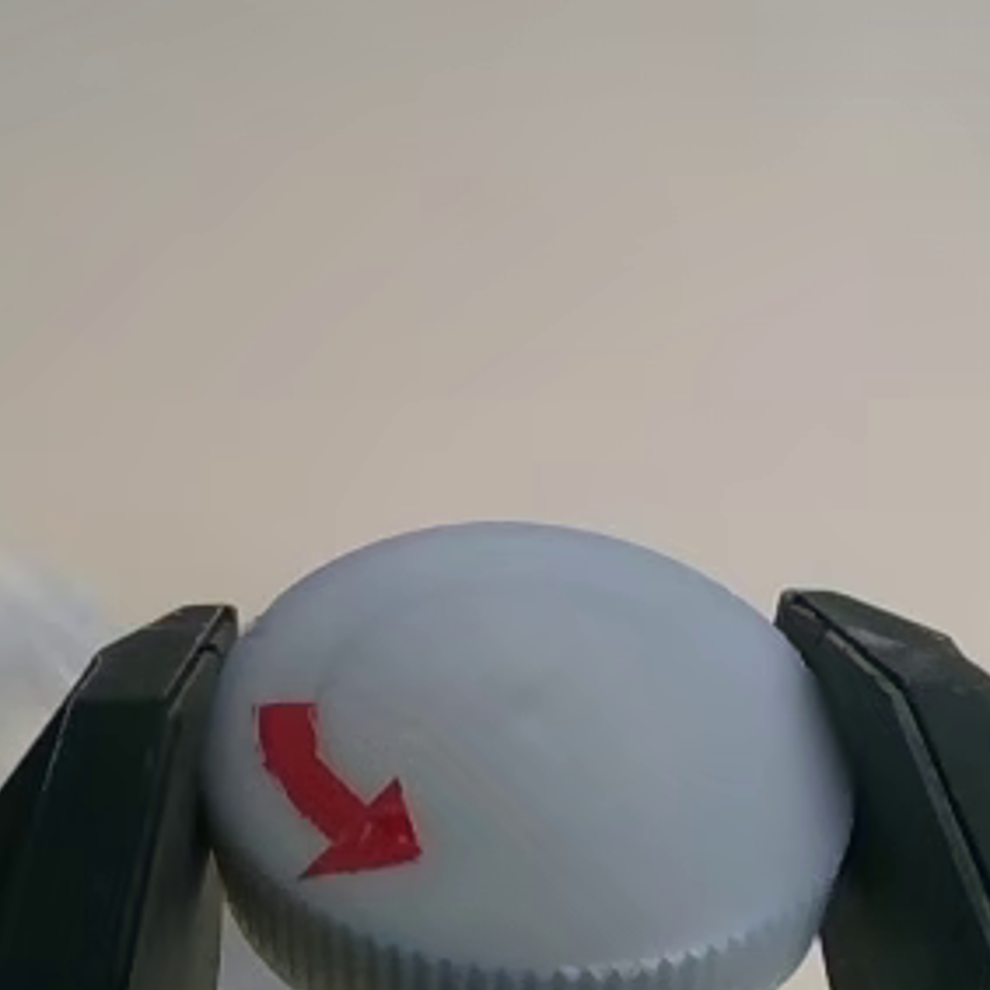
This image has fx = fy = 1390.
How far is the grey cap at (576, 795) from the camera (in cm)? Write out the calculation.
Physical size ≈ 4.9 cm
Edge pixels: (211, 795), (848, 795)
Apparent size = 848 - 211 = 637 px
Distance = focal length × physical size / apparent size = 1390 × 4.9 / 637 = 10.7 cm
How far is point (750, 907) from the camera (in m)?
0.098
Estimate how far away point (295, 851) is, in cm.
10.0
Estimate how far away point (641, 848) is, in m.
0.099
